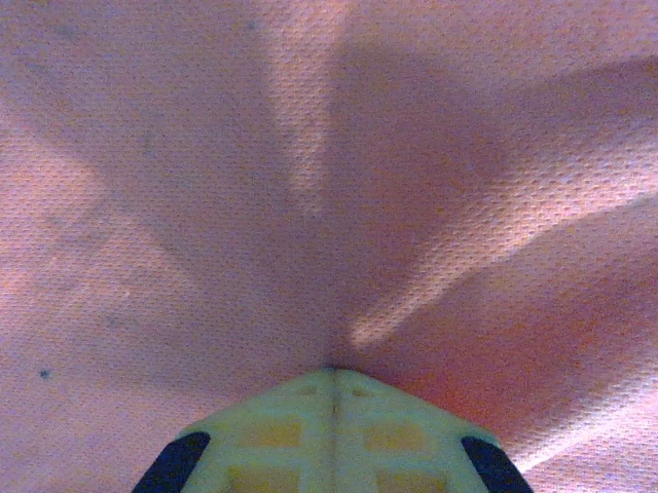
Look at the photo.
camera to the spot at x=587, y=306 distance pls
The spot at x=587, y=306 is at a depth of 8.0 centimeters.
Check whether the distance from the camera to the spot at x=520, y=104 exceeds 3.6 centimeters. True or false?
true
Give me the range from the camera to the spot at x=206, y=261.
The z-distance from the camera to the spot at x=206, y=261 is 9.1 centimeters.
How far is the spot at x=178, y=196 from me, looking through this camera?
The distance between the lens and the spot at x=178, y=196 is 9.0 centimeters.
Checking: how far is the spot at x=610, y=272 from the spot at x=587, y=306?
Measured in 3D, the distance from the spot at x=610, y=272 to the spot at x=587, y=306 is 0.8 centimeters.
